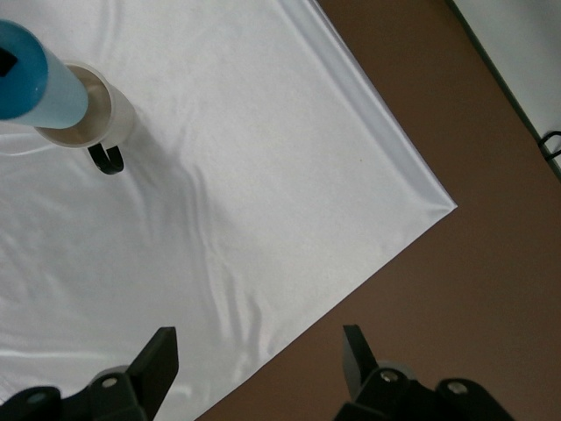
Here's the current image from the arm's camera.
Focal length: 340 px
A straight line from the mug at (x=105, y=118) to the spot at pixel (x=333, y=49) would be 314 millimetres long.
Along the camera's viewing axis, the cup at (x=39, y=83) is 249 millimetres out.
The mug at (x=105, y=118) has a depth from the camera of 370 millimetres.
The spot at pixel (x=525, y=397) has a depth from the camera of 569 millimetres.
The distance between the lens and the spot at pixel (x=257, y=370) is 508 millimetres.
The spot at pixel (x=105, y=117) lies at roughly 370 millimetres from the camera.
